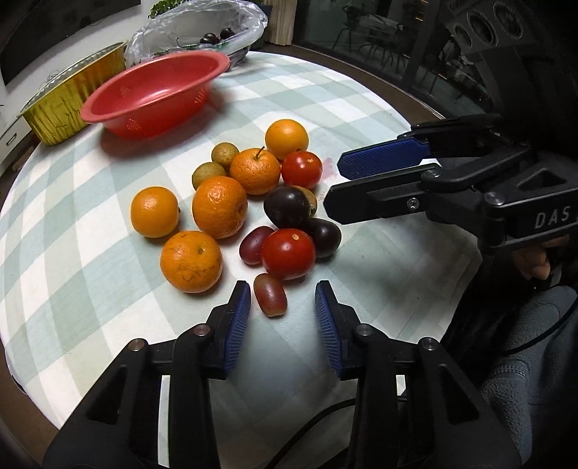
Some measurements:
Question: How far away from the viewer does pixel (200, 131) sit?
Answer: 8.3 in

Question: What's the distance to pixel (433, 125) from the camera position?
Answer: 4.4 in

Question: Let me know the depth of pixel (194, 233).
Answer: 4.8 in

